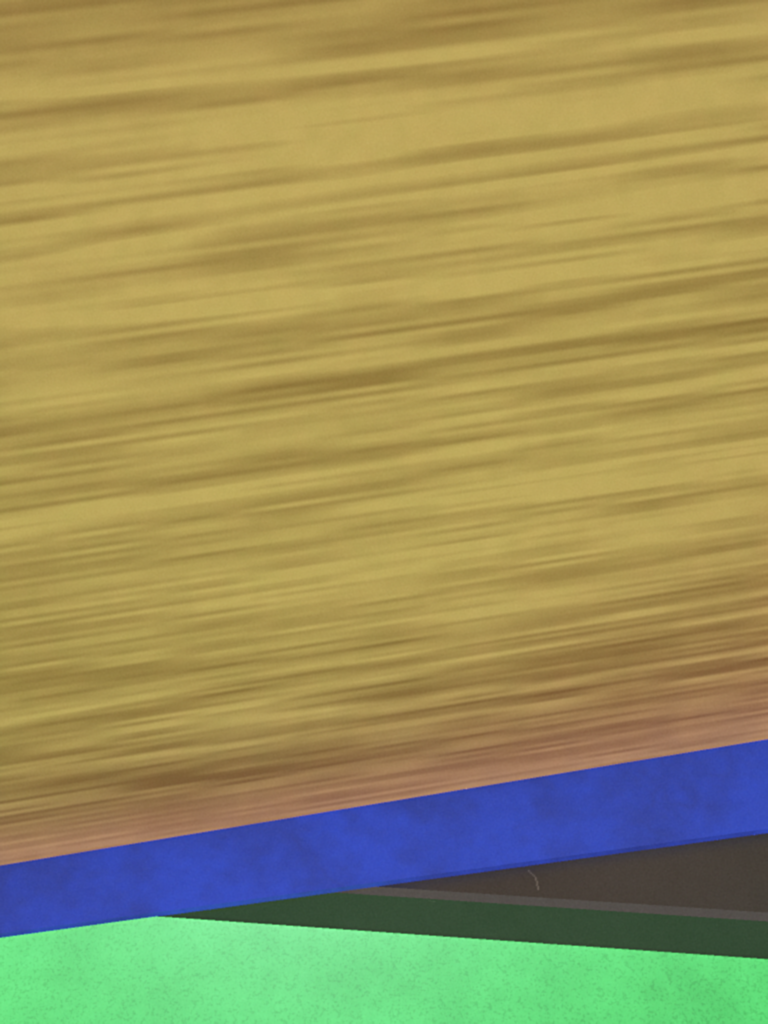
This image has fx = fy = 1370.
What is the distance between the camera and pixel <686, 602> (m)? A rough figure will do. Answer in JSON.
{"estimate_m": 0.44}
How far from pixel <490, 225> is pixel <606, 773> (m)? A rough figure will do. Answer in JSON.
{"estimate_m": 0.23}
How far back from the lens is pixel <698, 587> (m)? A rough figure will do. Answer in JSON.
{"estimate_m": 0.44}
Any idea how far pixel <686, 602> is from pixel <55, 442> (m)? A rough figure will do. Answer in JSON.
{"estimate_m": 0.21}
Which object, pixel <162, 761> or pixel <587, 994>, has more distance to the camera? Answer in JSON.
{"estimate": "pixel <587, 994>"}
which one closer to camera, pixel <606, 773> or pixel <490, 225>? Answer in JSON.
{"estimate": "pixel <490, 225>"}
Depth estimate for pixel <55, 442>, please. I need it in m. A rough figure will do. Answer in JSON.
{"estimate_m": 0.36}
